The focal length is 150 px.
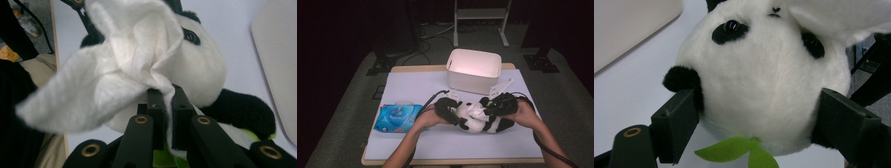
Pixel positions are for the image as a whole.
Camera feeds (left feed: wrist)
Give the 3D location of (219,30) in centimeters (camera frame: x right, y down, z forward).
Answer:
(13.8, -10.3, 29.5)

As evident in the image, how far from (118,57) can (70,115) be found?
0.162 feet

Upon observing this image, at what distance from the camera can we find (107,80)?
107mm

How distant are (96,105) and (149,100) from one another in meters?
0.043

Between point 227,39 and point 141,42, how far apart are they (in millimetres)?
249

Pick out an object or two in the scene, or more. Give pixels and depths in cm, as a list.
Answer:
- wipe (115,73): 10.7 cm

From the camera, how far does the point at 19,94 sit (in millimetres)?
307

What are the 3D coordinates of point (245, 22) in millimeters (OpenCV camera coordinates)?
(195, -123, 303)

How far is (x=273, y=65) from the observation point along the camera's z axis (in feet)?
0.774

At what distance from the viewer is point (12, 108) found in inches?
11.44

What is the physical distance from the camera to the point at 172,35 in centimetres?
10.5

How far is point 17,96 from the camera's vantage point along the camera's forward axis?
0.304 m

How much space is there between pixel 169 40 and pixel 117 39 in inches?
1.43

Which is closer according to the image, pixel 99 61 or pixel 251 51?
pixel 99 61

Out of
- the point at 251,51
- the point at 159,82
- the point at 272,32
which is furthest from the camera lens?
the point at 251,51

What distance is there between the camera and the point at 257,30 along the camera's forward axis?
268 millimetres

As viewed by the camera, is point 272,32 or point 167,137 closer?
point 167,137

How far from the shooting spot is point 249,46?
283 millimetres
